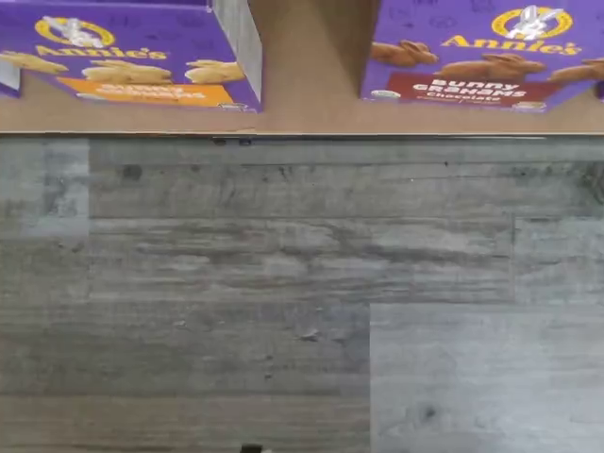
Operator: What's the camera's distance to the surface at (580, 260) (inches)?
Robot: ~19.5 inches
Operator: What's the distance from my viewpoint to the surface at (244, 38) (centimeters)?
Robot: ~32.6 centimeters
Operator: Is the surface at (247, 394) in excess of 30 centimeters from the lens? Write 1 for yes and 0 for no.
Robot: 1
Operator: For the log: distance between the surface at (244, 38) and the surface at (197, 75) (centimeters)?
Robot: ~3.4 centimeters
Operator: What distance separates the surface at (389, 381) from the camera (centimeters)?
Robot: ~50.0 centimeters
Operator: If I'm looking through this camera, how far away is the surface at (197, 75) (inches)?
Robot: ~12.9 inches
